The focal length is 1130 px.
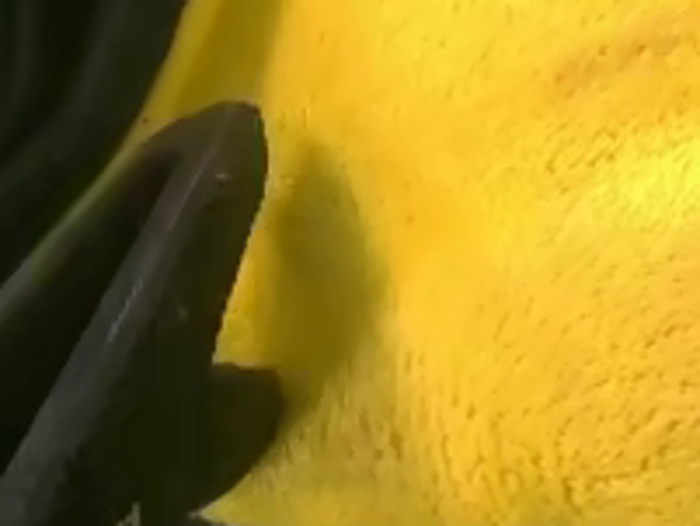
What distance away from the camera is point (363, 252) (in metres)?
0.149

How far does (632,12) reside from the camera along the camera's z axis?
0.119 m

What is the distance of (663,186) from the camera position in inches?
4.70

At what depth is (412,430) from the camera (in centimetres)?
14.5

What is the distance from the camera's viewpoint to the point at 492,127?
0.133m

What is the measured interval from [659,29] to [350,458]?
0.231 ft

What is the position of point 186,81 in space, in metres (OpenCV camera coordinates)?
(-0.021, -0.024, 0.157)

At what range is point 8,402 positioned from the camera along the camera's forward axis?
3.74 inches

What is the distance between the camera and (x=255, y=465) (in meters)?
0.164

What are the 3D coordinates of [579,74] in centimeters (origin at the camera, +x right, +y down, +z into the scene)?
(2.6, -2.1, 12.4)

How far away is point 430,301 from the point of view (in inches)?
5.60

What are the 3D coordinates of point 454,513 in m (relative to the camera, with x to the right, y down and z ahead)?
(0.014, 0.031, 0.144)

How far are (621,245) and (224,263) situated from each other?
42 millimetres

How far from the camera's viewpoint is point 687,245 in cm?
11.7

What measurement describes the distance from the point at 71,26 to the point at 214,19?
0.019m
